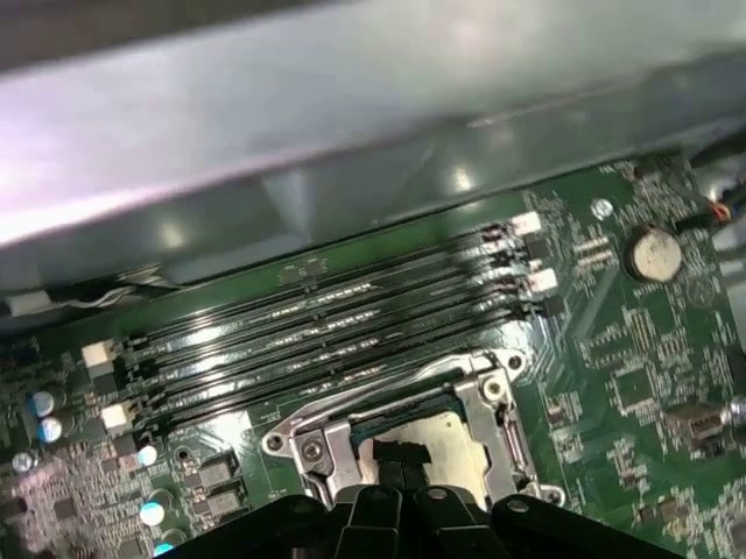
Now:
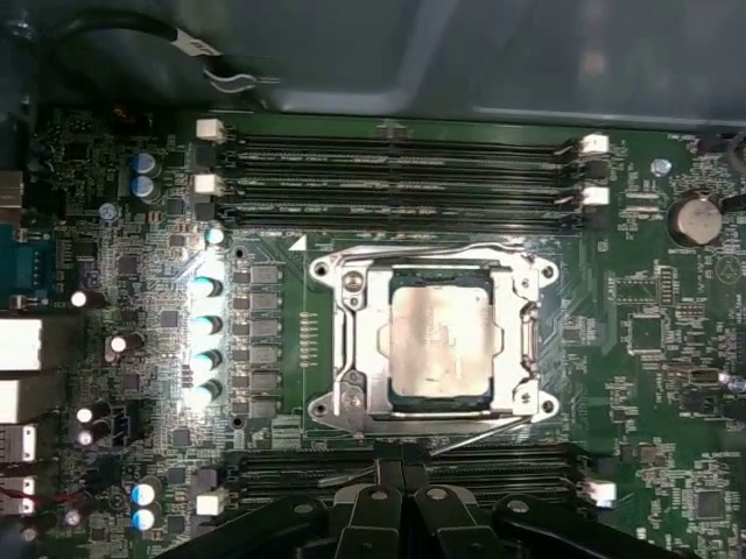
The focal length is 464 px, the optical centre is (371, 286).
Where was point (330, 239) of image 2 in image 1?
[274, 407]
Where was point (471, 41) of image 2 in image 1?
[350, 207]
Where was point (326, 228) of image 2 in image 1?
[267, 397]
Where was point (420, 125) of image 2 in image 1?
[331, 252]
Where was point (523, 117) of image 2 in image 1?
[441, 207]
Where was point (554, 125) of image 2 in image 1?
[476, 202]
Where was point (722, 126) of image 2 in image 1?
[653, 146]
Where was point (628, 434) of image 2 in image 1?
[644, 496]
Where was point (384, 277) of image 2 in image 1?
[342, 434]
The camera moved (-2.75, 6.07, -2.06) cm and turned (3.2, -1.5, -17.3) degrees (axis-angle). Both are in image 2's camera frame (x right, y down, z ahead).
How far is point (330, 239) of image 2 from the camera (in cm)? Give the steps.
In image 1: (274, 407)
Lens distortion: small
Without the rotation = (274, 407) rotated by (-3.2, 1.5, 17.3) degrees = (249, 401)
Disparity in y = 401 - 239 = 162 px
Pixels from centre = 401 - 286 = 115 px
Depth = (focal length × move down - pixels from centre × move ahead) / disparity = (464 × 6.07 - 115 × (-2.06)) / 162 = (2816.48 - (-236.9)) / 162 = 3053.38 / 162 = 18.8 cm
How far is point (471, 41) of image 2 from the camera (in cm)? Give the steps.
In image 1: (350, 207)
Lens distortion: small
Without the rotation = (350, 207) rotated by (-3.2, 1.5, 17.3) degrees = (382, 232)
Disparity in y = 232 - 41 = 191 px
Pixels from centre = 232 - 286 = -54 px
Depth = (focal length × move down - pixels from centre × move ahead) / disparity = (464 × 6.07 - (-54) × (-2.06)) / 191 = (2816.48 - 111.24) / 191 = 2705.24 / 191 = 14.2 cm
